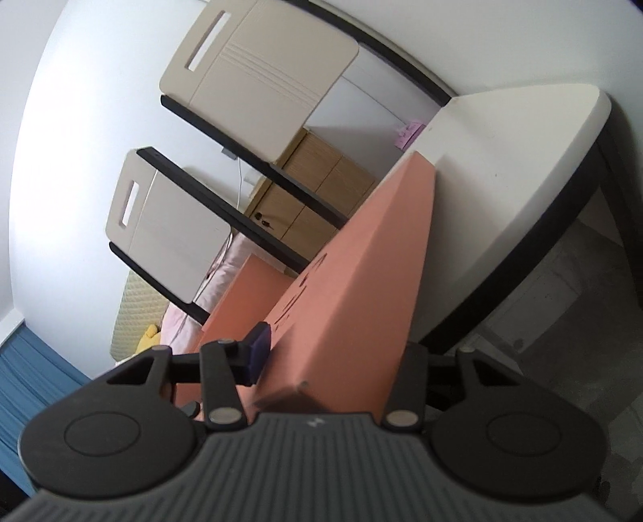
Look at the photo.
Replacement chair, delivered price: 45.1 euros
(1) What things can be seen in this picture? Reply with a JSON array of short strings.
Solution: ["black gripper", "salmon-coloured box or panel", "white table", "two cream chairs with black frames", "wooden cabinet", "blue fabric", "pink bedding", "small yellow object", "white wall"]
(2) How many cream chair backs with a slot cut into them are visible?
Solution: There are two cream chair backs with a slot.
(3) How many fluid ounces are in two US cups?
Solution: Two US cups hold 16 US fluid ounces.
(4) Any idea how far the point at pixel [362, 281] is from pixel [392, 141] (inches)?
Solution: 54.1 inches
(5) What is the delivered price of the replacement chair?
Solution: The replacement chair costs 45.1 euros delivered.
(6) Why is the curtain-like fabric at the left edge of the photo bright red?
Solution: The fabric at the left edge is blue, not red.
